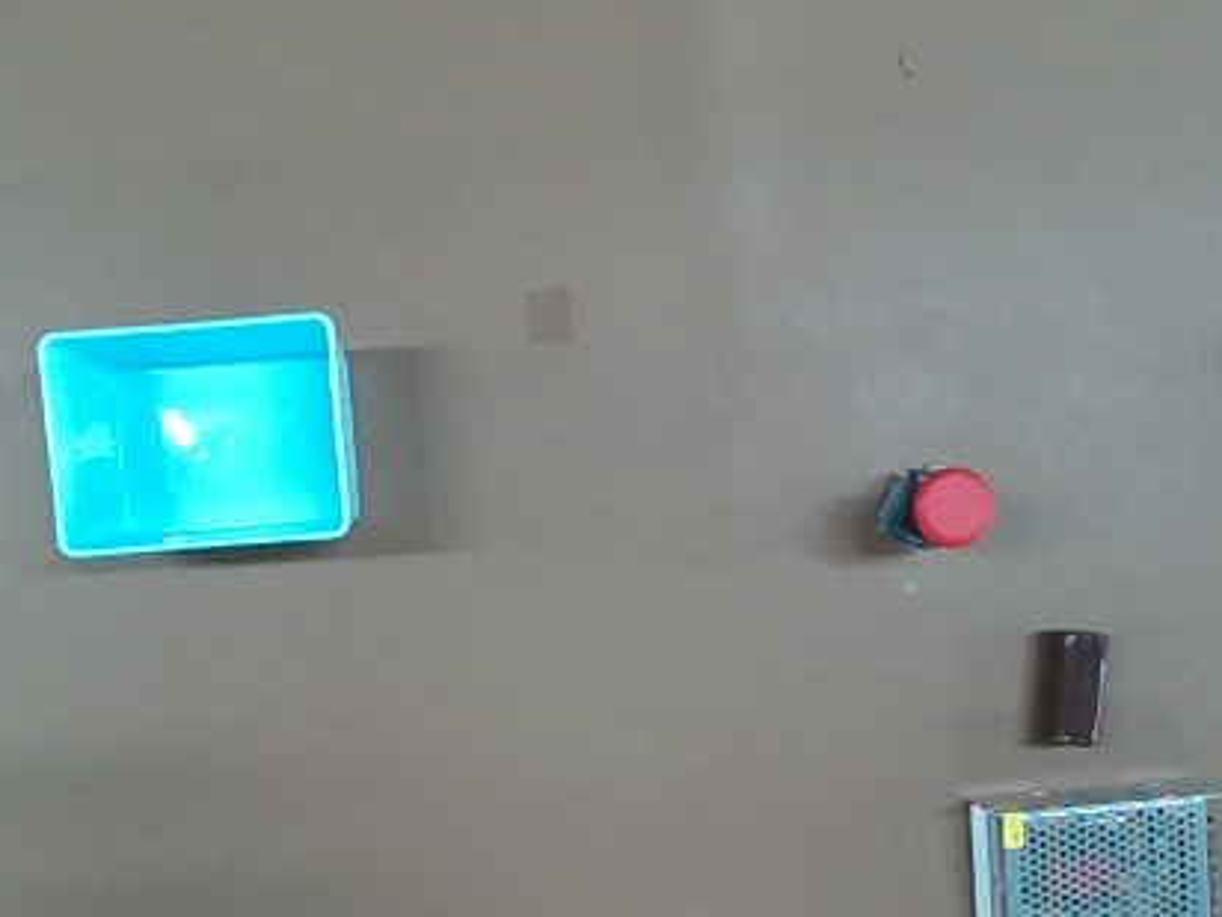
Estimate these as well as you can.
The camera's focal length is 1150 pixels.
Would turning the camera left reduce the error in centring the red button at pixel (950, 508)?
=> no
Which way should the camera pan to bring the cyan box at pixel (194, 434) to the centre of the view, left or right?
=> left
